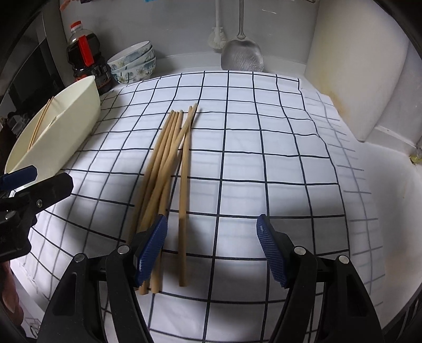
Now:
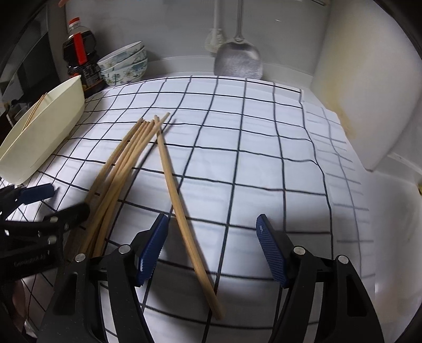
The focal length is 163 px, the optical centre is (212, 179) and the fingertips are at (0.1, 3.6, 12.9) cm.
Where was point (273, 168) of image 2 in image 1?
[288, 141]
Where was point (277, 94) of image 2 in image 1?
[279, 84]
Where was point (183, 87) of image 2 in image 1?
[199, 81]
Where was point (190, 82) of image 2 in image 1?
[205, 76]
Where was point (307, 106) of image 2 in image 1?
[305, 92]
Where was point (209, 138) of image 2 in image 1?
[235, 122]
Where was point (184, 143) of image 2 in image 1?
[216, 127]
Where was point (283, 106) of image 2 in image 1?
[286, 94]
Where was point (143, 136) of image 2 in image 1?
[178, 124]
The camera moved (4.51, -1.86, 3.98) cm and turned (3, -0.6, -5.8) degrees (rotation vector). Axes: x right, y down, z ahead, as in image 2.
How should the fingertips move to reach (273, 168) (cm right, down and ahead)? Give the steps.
Same point in image 1: (288, 141)
Lens distortion: too large to triangulate
Depth ~ 15.2 cm
Right of the camera ~ 6.1 cm
Down from the camera ~ -1.1 cm
Offset = (right, down, depth) - fingertips = (6.1, -1.1, 15.2) - (0.1, 3.6, 12.9) = (6.0, -4.7, 2.3) cm
Between the fingers? no
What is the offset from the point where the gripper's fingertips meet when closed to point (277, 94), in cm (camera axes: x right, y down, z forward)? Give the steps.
Same point in image 1: (279, 84)
Lens distortion: too large to triangulate
Depth ~ 22.1 cm
Right of the camera ~ 10.5 cm
Down from the camera ~ -13.7 cm
Offset = (right, down, depth) - fingertips = (10.5, -13.7, 22.1) - (0.1, 3.6, 12.9) = (10.4, -17.3, 9.2) cm
Between the fingers? no
